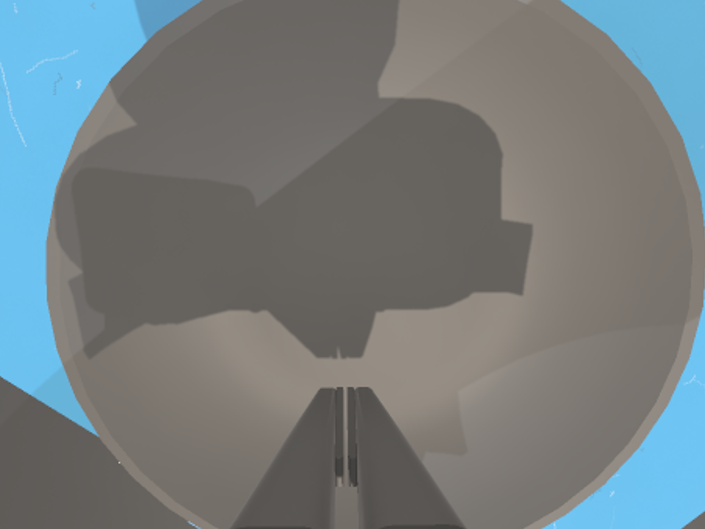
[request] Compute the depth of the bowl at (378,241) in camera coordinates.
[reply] About 104 millimeters
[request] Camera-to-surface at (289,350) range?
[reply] About 112 millimeters
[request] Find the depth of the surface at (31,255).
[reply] About 107 millimeters
